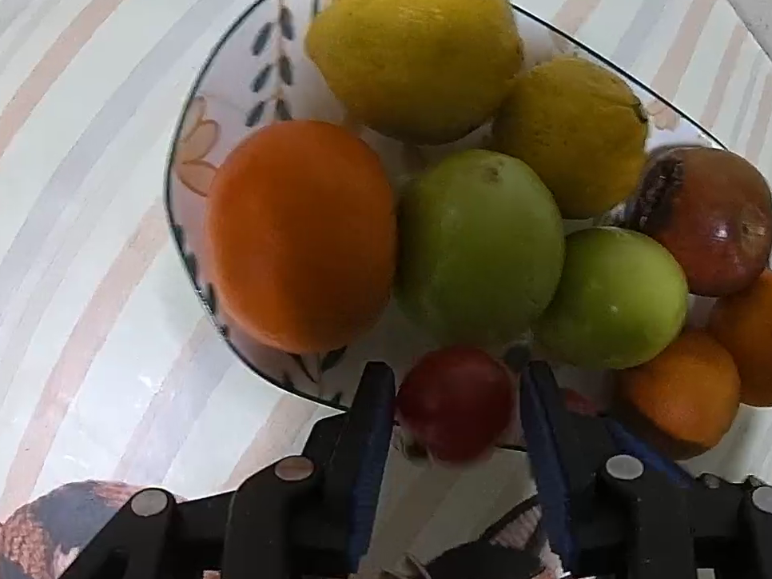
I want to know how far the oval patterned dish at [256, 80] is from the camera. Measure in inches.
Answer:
~5.9 inches.
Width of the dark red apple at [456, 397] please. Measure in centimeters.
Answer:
~3.0 centimeters.
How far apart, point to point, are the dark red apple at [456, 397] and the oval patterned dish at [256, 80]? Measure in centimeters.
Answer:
~11.9 centimeters.
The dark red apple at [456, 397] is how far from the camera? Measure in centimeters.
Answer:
~12.2 centimeters.
